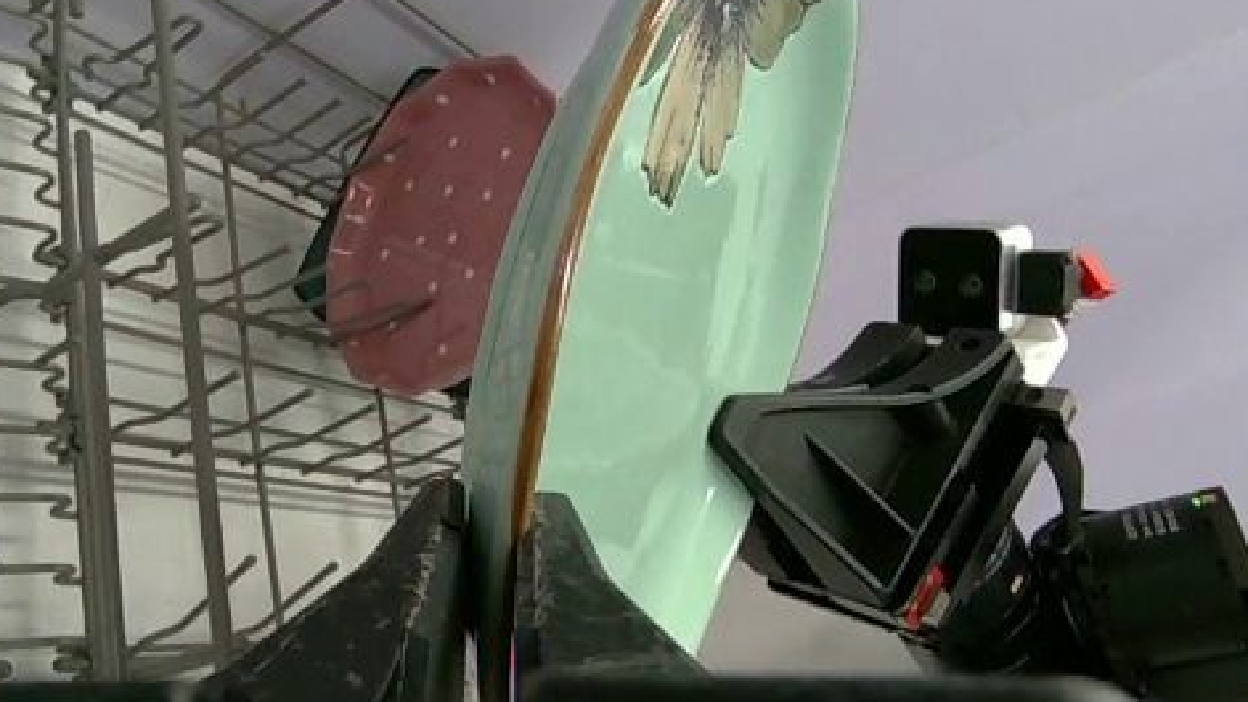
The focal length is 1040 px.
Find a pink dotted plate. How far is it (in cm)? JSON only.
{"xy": [433, 192], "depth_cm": 60.3}
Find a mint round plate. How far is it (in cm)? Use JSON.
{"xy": [655, 279], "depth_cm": 21.6}
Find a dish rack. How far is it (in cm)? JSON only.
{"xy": [102, 451], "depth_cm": 27.2}
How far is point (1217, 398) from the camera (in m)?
0.795
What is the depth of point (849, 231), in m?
0.968
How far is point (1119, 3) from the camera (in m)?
0.749
